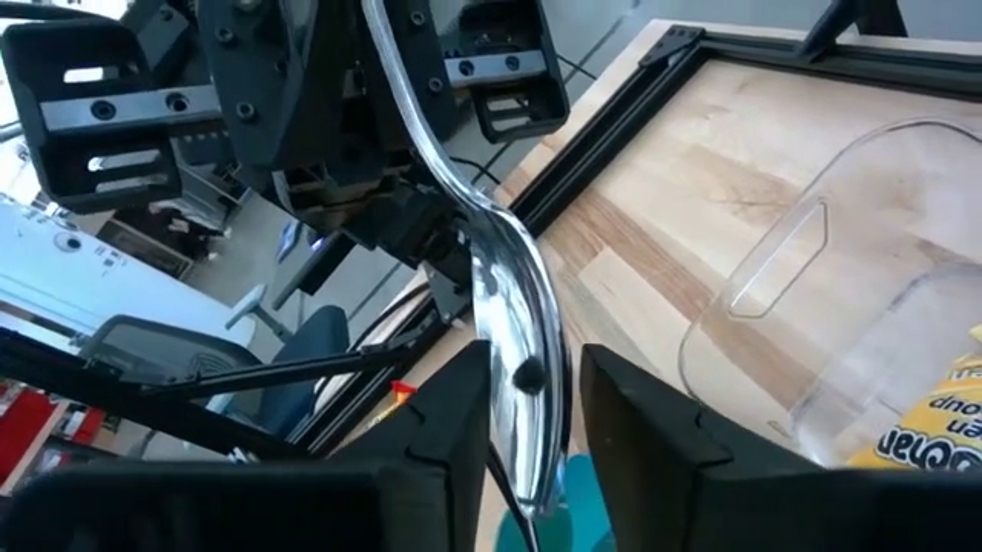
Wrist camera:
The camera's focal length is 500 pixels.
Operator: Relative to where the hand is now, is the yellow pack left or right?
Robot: right
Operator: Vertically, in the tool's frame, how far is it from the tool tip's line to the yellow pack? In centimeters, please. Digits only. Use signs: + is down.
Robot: +7.5
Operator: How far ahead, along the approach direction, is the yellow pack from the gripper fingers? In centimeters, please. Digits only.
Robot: 6.6
